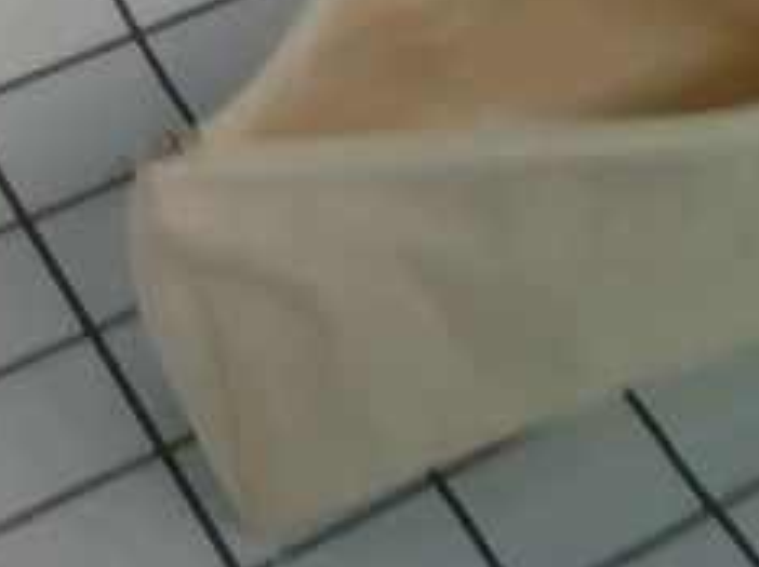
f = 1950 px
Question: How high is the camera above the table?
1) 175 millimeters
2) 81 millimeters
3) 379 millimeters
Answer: 3) 379 millimeters

